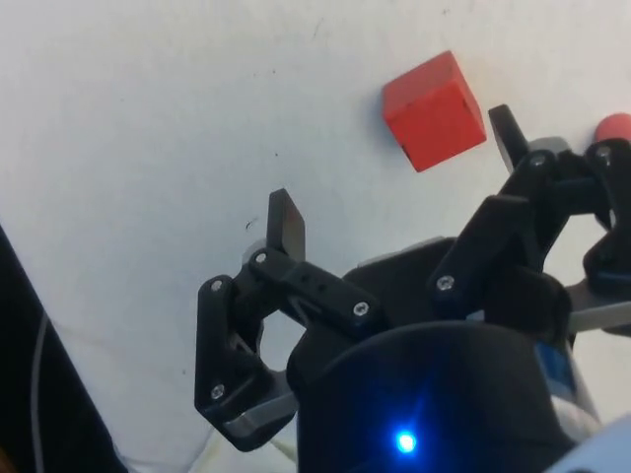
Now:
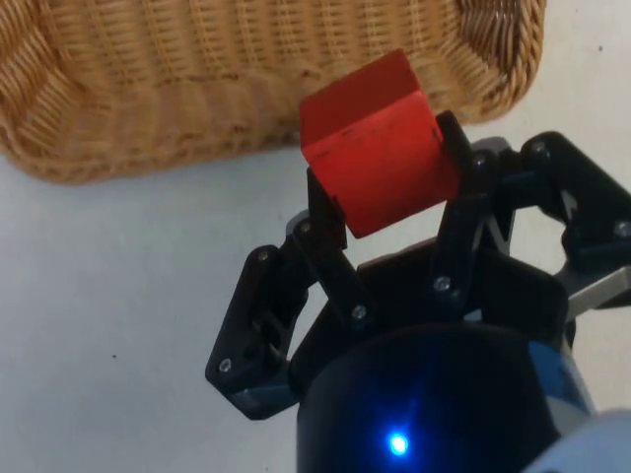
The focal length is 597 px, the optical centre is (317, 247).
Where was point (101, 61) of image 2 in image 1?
out of view
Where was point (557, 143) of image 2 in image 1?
moved
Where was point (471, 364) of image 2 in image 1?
on the gripper
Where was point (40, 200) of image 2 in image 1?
out of view
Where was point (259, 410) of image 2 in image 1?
moved
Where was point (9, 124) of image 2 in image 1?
out of view
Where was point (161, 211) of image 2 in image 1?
out of view
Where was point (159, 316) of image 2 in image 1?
out of view
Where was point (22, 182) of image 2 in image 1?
out of view
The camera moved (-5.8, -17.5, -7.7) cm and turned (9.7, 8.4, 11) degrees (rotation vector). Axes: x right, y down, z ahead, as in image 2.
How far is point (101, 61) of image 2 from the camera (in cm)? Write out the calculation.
In image 1: out of view, so can't triangulate
Depth ≈ 34.5 cm
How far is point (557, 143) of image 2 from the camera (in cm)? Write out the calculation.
In image 1: it moved, so can't triangulate
Depth ≈ 17.6 cm
